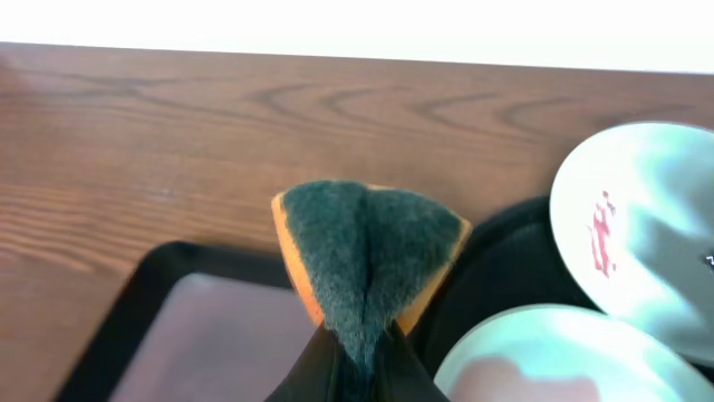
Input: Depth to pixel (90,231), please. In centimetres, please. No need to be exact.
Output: 33 cm
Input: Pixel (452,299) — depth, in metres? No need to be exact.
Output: 0.27 m
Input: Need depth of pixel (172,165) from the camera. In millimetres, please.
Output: 379 mm
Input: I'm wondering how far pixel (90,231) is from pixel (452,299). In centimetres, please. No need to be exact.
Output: 33 cm
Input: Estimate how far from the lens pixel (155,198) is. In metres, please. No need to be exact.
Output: 0.35 m
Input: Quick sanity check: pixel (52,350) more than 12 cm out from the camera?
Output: yes
